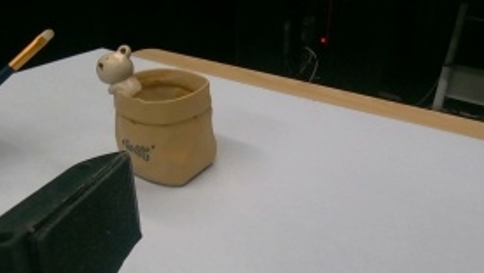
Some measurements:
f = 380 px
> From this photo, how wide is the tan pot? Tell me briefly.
7.5cm
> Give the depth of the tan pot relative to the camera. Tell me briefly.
Close to 27.9cm.
